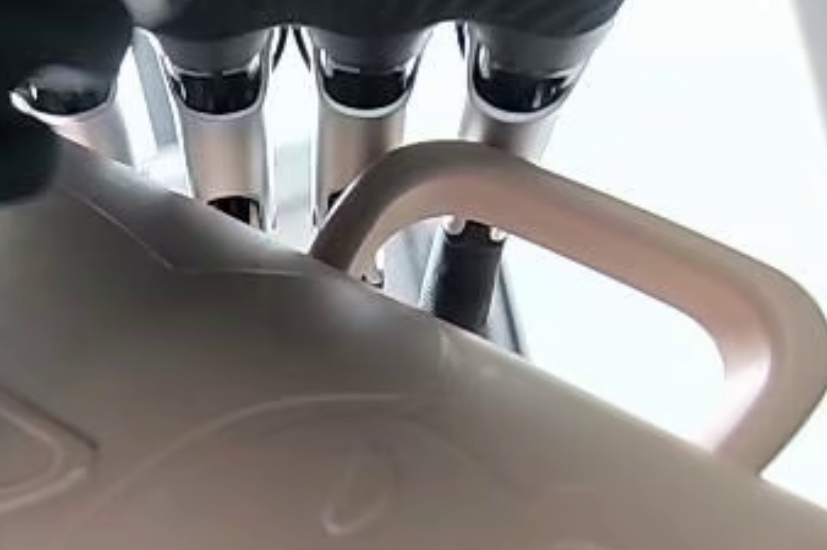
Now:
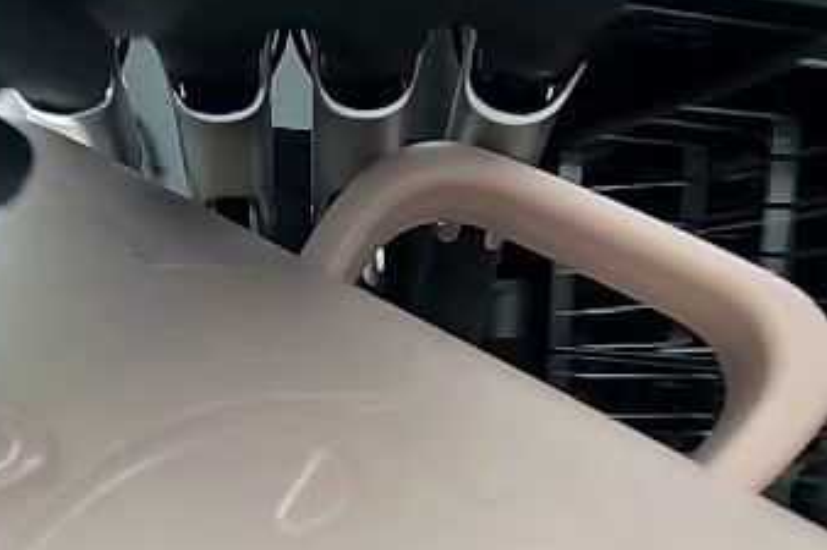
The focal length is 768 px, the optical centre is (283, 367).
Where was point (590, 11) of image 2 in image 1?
on the gripper
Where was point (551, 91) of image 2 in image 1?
on the gripper
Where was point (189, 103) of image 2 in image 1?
on the gripper
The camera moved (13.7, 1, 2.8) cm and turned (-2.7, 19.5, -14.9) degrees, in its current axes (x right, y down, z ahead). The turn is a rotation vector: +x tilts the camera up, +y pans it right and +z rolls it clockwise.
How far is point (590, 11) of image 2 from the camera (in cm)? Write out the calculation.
In image 1: it moves with the camera, so can't triangulate
Estimated depth ≈ 7.6 cm
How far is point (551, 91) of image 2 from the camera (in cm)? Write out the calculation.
In image 1: it moves with the camera, so can't triangulate
Estimated depth ≈ 9.6 cm
